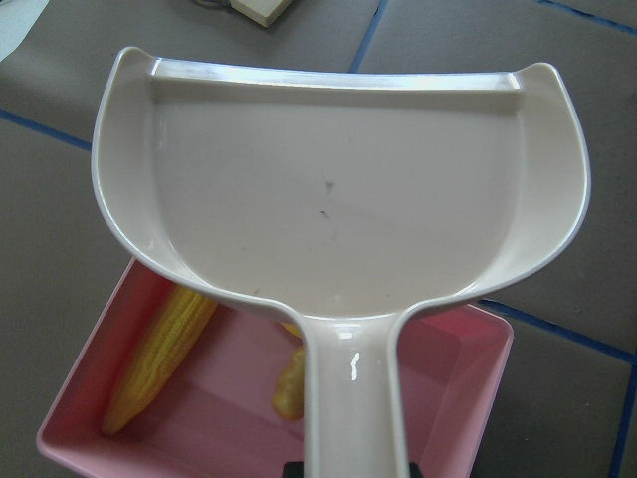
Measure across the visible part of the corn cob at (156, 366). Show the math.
Actual size ~ 3.9 cm
Opposite edges: (134, 351), (170, 375)
Size in pixels = sqrt((170 - 134)**2 + (375 - 351)**2) = 43 px
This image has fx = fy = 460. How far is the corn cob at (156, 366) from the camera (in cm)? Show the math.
Distance = focal length * actual size / size in pixels = 460 * 3.9 / 43 = 41.7 cm
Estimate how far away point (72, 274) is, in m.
0.49
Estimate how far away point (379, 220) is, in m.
0.23
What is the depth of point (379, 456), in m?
0.13
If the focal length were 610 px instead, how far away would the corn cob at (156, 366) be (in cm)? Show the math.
Distance = focal length * actual size / size in pixels = 610 * 3.9 / 43 = 55.3 cm
